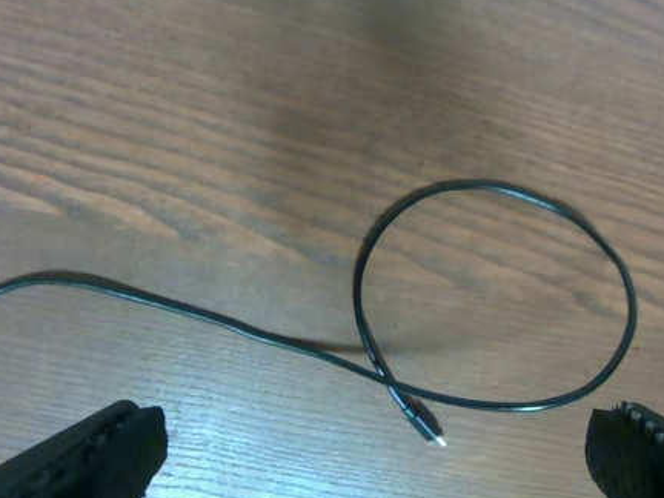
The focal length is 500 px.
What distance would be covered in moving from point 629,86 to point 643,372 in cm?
19.0

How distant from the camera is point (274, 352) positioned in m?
0.286

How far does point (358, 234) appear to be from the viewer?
295mm

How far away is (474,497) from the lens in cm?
28.7

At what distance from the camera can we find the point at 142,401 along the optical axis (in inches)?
10.96

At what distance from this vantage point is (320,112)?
0.984 feet

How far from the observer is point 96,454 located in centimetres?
8.5

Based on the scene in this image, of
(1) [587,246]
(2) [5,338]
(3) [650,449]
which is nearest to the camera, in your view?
(3) [650,449]

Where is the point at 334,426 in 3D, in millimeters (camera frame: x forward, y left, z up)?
(285, -2, -101)

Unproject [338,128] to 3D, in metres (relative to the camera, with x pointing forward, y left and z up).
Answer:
(0.300, -0.005, 0.072)

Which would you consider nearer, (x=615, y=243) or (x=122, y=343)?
(x=122, y=343)

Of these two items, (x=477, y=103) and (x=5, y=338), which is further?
(x=477, y=103)

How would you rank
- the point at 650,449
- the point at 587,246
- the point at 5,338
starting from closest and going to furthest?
the point at 650,449 → the point at 5,338 → the point at 587,246

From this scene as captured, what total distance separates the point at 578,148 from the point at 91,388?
32.2 centimetres

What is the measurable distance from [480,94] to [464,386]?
0.595 ft

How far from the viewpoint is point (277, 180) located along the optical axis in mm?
294

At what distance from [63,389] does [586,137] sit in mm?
343

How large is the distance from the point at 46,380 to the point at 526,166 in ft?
0.986

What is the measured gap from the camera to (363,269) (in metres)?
0.293

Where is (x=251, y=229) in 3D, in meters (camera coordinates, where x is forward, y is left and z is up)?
(0.291, 0.045, 0.011)

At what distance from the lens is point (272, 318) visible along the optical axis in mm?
287

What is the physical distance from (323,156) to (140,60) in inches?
4.55
